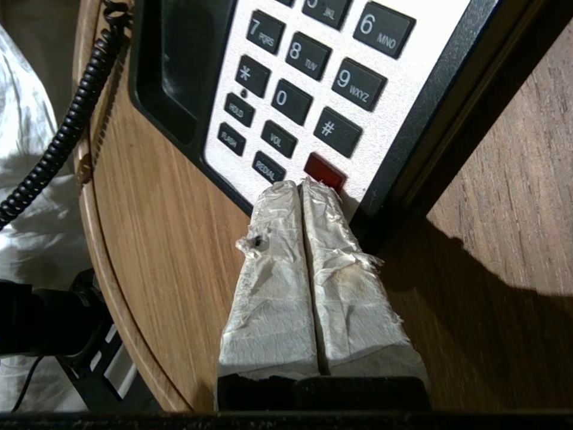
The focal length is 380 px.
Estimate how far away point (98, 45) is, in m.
0.251
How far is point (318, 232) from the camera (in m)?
0.099
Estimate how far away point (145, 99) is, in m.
0.198
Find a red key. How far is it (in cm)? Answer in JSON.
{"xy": [324, 171], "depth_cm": 12.3}
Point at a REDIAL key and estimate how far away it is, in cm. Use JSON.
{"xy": [268, 167], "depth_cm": 14.1}
